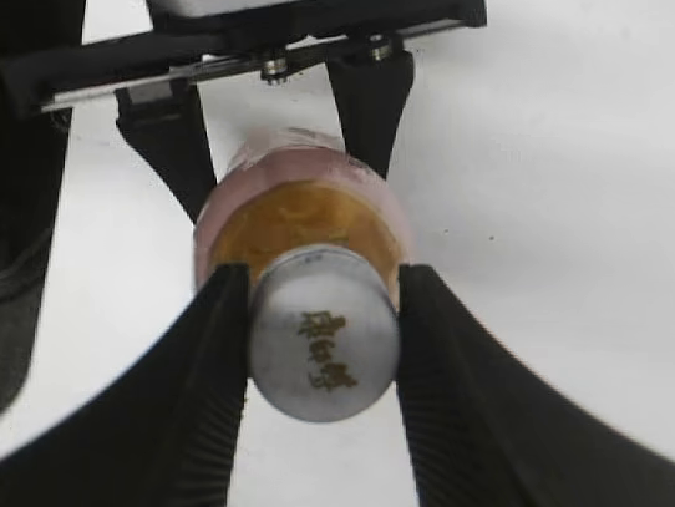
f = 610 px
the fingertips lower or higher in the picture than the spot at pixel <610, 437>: higher
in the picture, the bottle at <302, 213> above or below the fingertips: above
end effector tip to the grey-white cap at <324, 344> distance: 1.6 cm
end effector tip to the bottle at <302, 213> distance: 2.9 cm
